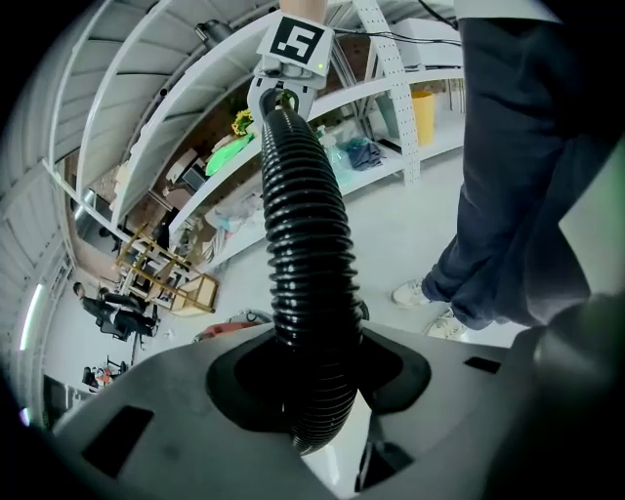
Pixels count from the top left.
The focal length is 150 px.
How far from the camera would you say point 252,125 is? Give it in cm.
Approximately 64.6 cm.
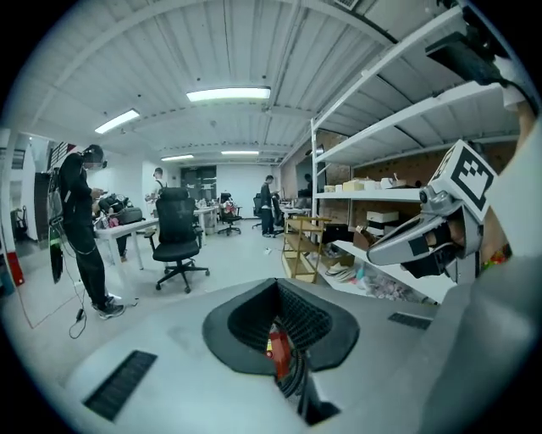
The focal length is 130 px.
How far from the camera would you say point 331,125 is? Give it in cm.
Approximately 123.3 cm.
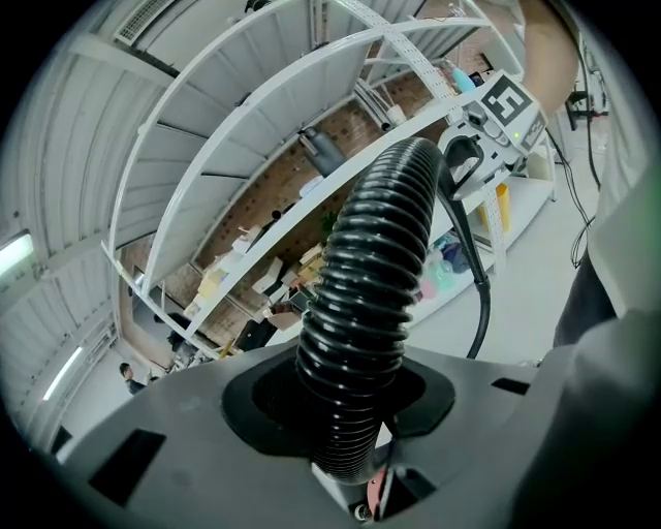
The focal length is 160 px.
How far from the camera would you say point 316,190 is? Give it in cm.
Approximately 49.8 cm.
